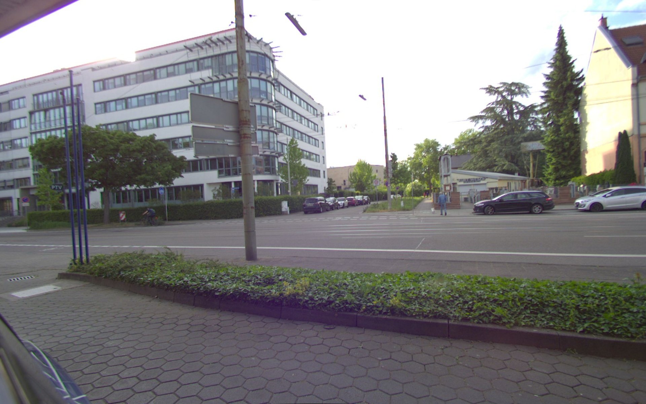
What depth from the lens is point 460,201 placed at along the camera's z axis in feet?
92.2

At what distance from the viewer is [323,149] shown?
73.9 meters

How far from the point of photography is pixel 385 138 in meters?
30.5

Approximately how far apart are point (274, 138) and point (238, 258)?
3461 centimetres

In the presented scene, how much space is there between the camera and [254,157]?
384 inches

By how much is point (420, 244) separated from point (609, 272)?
5.42 meters

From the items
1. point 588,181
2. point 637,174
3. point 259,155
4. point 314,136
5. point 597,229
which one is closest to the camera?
point 259,155

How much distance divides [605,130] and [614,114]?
243 cm

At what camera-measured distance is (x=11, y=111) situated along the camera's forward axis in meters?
53.8

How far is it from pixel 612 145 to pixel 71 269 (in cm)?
3984

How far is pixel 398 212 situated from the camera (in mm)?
29060

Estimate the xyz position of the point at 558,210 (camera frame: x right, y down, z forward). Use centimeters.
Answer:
(1663, 69, 2326)

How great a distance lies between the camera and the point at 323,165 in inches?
2886

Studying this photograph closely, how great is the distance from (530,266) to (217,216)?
29349 mm

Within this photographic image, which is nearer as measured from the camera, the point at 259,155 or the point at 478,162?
the point at 259,155

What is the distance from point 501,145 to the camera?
229ft

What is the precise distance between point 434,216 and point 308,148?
42.6m

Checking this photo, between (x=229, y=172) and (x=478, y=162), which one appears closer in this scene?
(x=229, y=172)

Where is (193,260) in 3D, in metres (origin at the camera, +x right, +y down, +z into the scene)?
(-3.84, 1.77, 10.38)

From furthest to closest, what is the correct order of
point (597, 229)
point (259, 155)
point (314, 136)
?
1. point (314, 136)
2. point (597, 229)
3. point (259, 155)

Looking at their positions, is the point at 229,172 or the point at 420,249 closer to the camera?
the point at 420,249

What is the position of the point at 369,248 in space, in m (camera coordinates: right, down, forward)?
(1.73, 1.55, 11.25)

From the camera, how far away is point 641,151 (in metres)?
26.2
